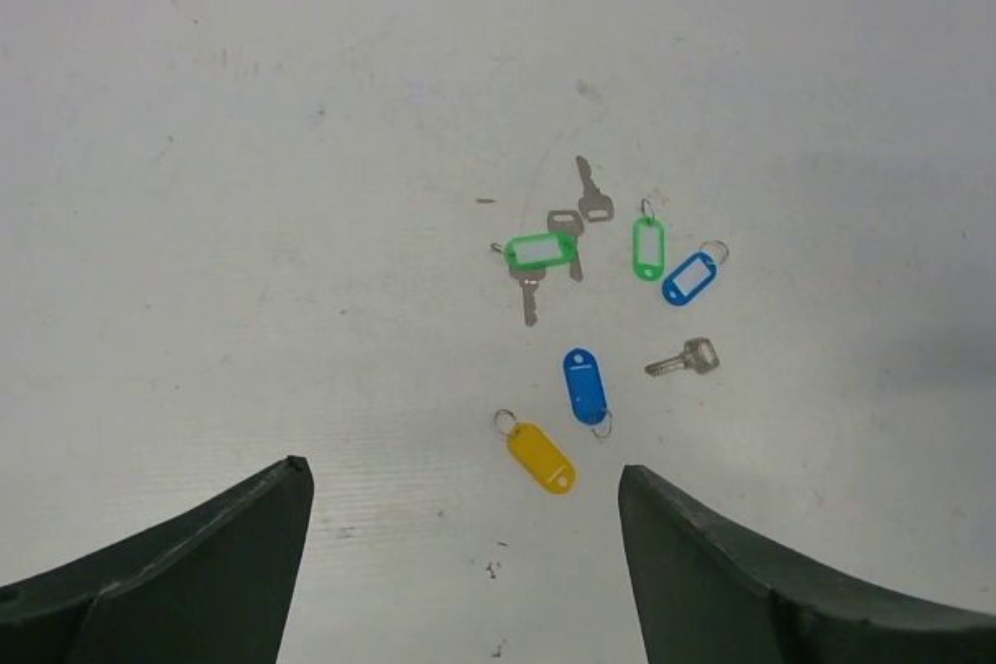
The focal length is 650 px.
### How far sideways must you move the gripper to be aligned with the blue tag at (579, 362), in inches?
right 2.4 inches

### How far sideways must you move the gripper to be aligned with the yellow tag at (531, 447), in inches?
right 1.2 inches

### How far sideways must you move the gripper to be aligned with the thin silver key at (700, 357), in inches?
right 5.7 inches

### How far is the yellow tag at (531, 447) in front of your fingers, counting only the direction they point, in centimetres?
14.0 centimetres

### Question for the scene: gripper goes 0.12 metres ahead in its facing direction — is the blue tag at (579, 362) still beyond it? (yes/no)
yes

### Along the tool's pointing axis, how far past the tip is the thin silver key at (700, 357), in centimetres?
21.1 centimetres

